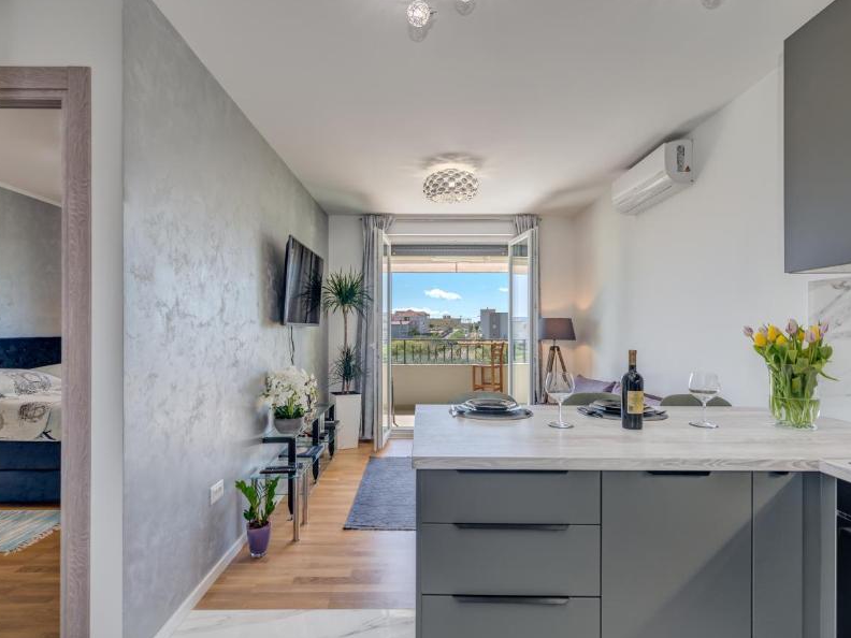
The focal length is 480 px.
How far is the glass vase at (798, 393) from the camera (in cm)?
185.3
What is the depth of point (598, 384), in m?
4.469
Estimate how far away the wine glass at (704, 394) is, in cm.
181.6
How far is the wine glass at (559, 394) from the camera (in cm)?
182.3
